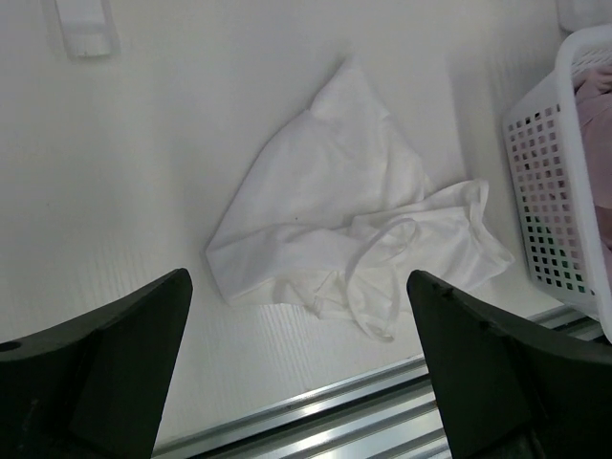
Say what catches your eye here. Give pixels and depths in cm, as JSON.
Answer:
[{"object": "basket", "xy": [564, 191], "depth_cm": 31.4}]

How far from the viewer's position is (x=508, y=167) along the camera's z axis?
39.3 centimetres

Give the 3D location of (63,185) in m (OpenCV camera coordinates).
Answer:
(-0.183, -0.036, 0.277)

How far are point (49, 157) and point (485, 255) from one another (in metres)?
0.380

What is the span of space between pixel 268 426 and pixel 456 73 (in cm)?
38.4

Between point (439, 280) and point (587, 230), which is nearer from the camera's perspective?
point (439, 280)

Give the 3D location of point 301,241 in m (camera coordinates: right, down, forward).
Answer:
(-0.005, 0.007, 0.306)

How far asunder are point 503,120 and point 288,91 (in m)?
0.225

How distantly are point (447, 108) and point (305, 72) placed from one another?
149mm

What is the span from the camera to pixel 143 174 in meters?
0.293

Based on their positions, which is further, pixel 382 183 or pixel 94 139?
pixel 382 183

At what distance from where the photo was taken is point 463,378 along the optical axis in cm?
10.2

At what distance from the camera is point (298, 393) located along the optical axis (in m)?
0.325

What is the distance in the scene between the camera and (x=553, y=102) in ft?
1.002

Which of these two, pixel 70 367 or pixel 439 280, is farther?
pixel 439 280

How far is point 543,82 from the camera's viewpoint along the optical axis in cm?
32.1

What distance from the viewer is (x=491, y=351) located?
0.087m

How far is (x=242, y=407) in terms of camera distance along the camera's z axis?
1.022 feet
